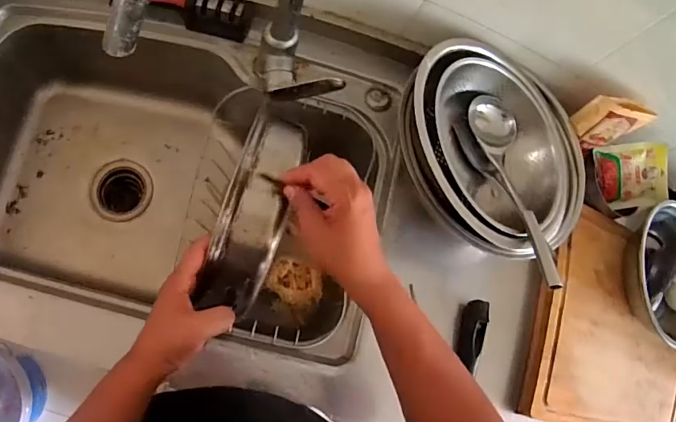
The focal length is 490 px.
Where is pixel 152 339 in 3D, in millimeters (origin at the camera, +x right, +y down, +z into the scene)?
(-162, 110, 397)

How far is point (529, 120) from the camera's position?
2.264 feet

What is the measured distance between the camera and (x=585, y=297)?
27.36 inches

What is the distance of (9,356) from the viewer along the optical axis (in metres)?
0.95

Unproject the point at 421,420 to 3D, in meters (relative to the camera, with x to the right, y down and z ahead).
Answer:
(0.078, 0.181, 0.403)

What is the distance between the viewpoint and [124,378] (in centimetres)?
37.6

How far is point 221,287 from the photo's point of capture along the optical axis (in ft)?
1.42

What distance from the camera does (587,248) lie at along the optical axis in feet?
2.34

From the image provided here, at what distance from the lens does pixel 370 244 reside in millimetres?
411

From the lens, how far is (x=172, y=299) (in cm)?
41.8

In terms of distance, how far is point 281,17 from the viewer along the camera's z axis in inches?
21.17

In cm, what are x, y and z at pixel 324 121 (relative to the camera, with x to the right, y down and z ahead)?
(-2.3, -16.4, 89.5)
